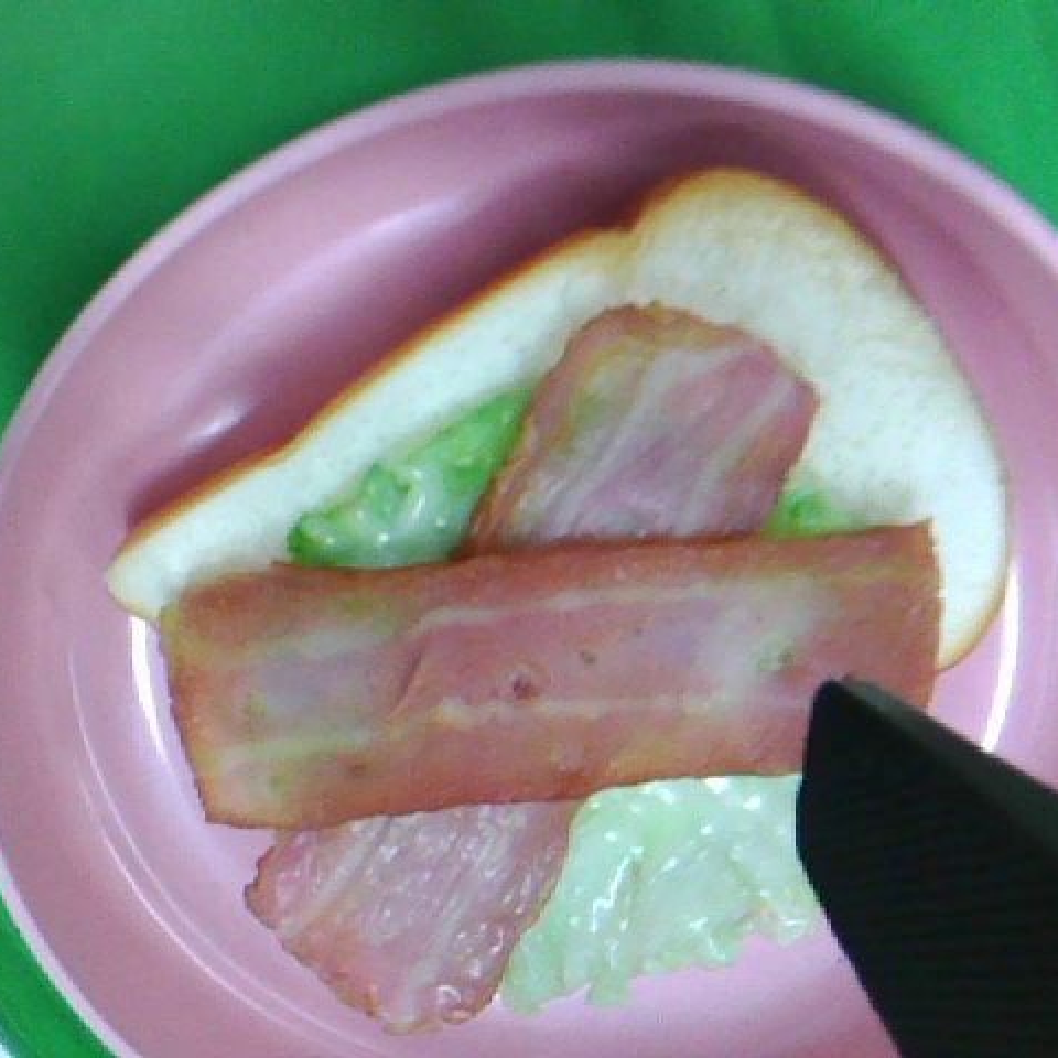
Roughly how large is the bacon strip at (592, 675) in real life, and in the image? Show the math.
Physical size ≈ 12.5 cm
Edges: (175, 706), (936, 651)
Size in the image = √((936 - 175)² + (706 - 651)²) = 763 px
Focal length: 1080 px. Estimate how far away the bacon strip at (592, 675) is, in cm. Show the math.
Distance from the camera = focal length × physical size / size in the image = 1080 × 12.5 / 763 = 17.7 cm
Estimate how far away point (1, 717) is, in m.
0.192
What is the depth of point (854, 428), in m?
0.173
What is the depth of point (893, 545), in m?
0.172
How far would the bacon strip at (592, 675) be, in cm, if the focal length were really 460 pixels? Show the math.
Distance from the camera = focal length × physical size / size in the image = 460 × 12.5 / 763 = 7.5 cm
